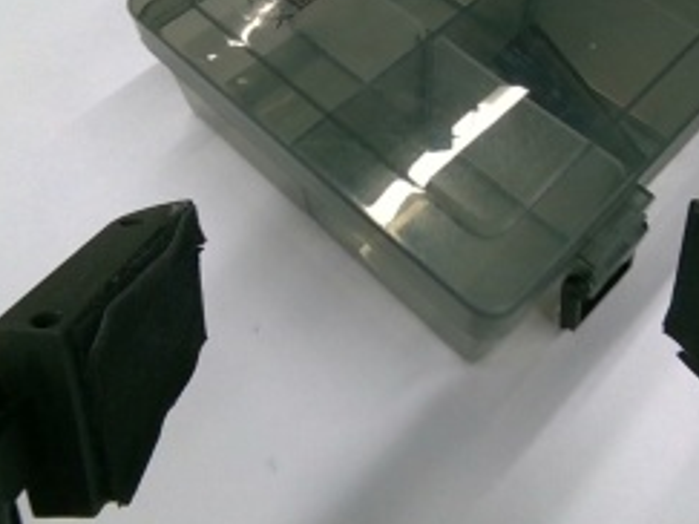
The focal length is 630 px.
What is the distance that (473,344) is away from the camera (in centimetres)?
15.4

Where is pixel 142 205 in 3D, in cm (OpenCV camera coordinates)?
(-6.3, -1.8, 19.7)

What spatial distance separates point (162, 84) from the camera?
218 millimetres

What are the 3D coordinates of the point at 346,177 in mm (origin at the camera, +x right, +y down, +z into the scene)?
(0, -20, 144)

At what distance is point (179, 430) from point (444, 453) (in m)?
0.068

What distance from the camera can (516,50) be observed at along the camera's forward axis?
19.5 centimetres

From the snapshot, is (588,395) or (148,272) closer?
(148,272)

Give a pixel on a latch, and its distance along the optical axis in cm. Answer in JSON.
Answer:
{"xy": [602, 272], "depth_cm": 14.4}

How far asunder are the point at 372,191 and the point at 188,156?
0.281 feet

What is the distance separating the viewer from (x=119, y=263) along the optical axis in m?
0.081

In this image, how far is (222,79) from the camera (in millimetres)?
160

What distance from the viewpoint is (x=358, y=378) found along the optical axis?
16.8cm

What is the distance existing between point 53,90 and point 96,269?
168 millimetres

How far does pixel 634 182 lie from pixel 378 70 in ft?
0.225

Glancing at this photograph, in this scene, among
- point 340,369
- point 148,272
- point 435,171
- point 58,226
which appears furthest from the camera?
point 58,226

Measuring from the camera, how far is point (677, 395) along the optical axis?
0.515ft

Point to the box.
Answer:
(478, 64)

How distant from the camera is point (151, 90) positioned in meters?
0.217

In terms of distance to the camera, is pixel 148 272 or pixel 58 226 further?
pixel 58 226
